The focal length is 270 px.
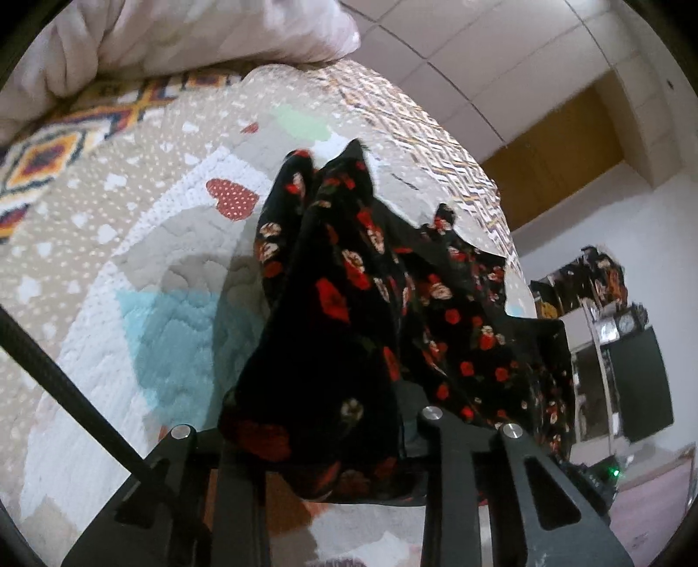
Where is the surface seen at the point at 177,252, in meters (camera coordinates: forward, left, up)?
(0.145, 0.108, 0.025)

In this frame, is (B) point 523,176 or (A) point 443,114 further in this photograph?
(B) point 523,176

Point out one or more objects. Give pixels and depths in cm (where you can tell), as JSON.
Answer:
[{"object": "dark cabinet", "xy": [637, 379]}, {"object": "wardrobe", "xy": [558, 165], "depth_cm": 201.2}]

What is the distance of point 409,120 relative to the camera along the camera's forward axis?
0.73 metres

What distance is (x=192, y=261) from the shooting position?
0.493 ft

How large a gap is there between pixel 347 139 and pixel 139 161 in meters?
0.30

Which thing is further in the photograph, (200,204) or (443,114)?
(443,114)

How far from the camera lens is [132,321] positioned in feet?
0.36

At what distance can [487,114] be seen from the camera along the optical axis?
146.2 centimetres

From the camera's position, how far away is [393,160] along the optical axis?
1.402 feet

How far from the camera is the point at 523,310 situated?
21.69 inches

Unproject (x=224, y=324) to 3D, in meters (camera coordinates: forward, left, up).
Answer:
(0.149, 0.074, -0.019)

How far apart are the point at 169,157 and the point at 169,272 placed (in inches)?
4.21

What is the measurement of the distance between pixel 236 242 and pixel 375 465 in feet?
0.54

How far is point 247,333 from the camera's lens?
15.7cm

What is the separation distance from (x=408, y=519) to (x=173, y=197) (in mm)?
305

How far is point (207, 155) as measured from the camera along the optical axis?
189 mm

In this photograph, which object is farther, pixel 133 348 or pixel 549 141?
pixel 549 141
